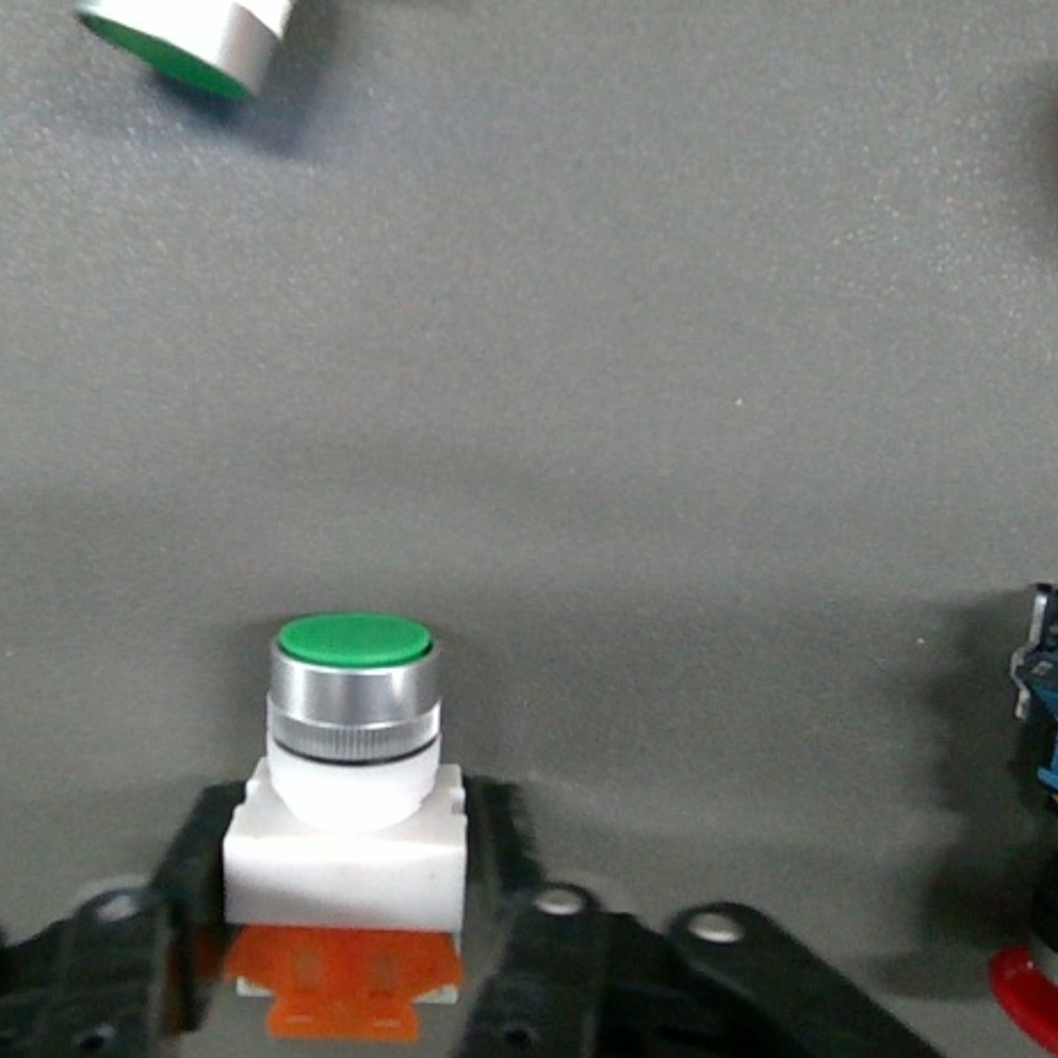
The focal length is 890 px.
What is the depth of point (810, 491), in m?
0.15
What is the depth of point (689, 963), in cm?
10.6
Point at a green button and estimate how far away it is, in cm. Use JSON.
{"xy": [345, 641], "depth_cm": 13.9}
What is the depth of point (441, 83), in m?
0.14
